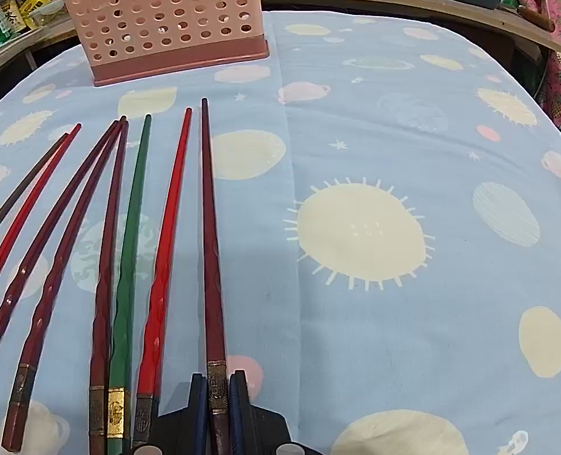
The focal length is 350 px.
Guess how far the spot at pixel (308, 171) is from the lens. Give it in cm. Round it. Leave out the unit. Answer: 20
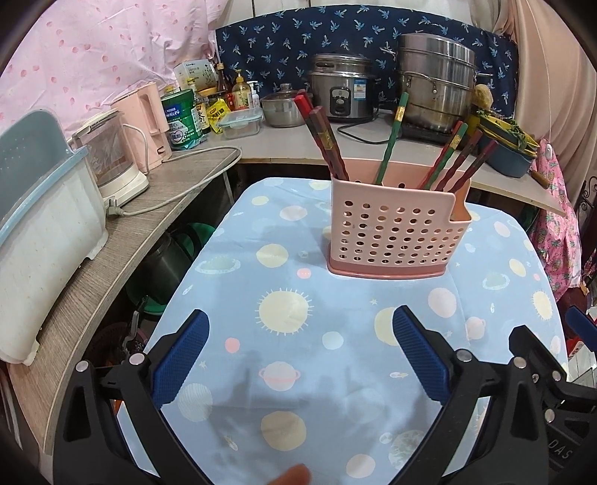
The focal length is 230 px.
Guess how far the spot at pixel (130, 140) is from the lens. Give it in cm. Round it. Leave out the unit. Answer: 43
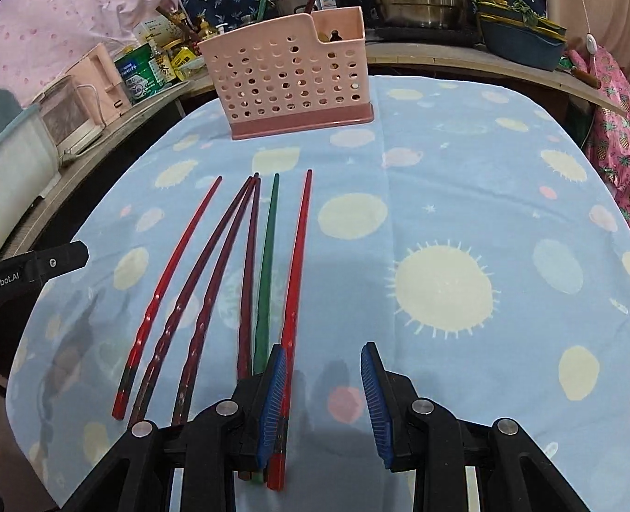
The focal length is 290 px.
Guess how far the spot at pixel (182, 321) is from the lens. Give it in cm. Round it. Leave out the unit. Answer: 18
